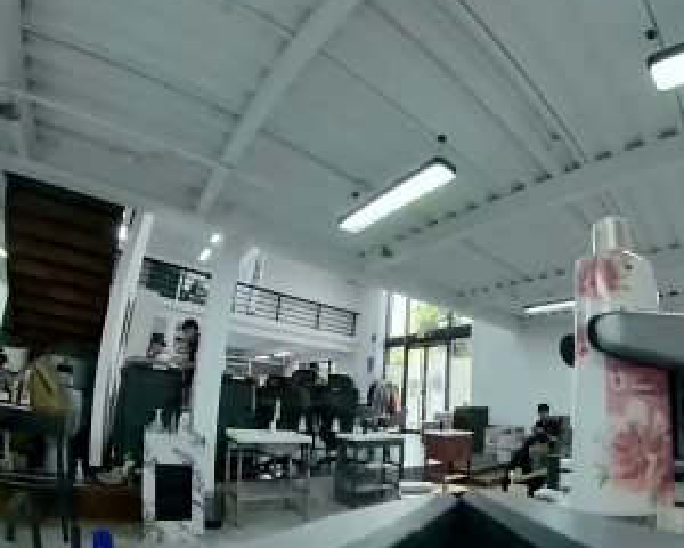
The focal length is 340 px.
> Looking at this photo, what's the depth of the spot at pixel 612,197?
2.28 m
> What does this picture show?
It shows a bright, high-ceilinged workspace with tables, chairs and a few people, seen from behind a floral bottle and part of a dark gripper.
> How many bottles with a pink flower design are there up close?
Just one.
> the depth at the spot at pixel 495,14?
1.37 m
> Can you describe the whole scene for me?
This is a large indoor space with a white ribbed ceiling, hanging lights and an upper level behind a dark railing. Small tables and dark chairs stand across the floor, with a few people in the background and tall windows letting in daylight. Close to the camera on the right is a white bottle with pink flowers, partly hidden by a dark gripper part.
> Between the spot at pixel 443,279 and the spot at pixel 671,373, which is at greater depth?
the spot at pixel 443,279
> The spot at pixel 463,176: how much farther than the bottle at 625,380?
2.43 m
